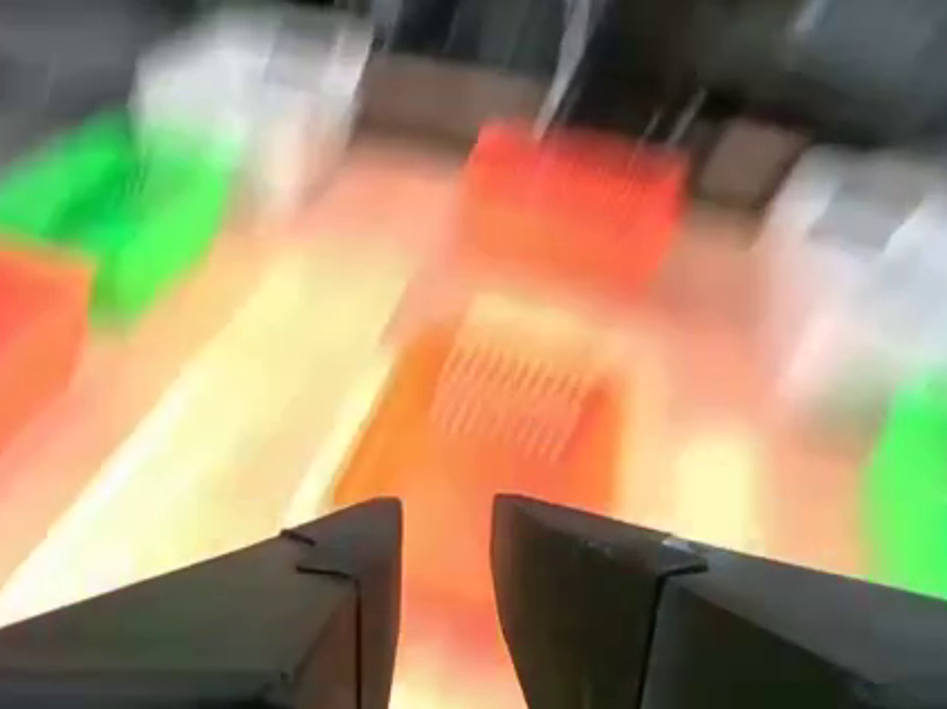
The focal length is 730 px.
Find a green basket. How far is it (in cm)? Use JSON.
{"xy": [117, 194], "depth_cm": 53.3}
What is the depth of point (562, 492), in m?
0.406
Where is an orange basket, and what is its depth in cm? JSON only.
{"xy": [573, 194], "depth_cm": 59.9}
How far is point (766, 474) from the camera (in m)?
0.441
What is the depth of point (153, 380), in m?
0.434
